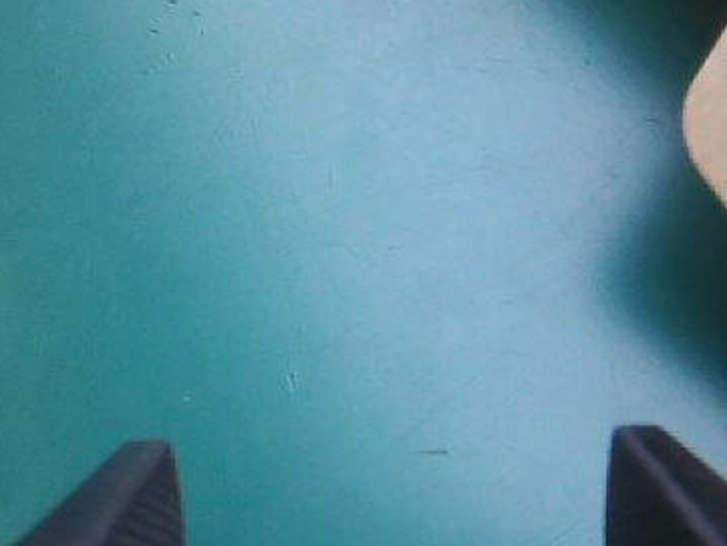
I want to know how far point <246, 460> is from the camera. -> 0.315 meters
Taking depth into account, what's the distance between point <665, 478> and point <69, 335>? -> 0.263 meters
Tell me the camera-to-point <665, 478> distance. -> 0.100 meters
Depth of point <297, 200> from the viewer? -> 0.338 meters
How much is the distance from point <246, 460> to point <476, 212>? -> 0.110 meters
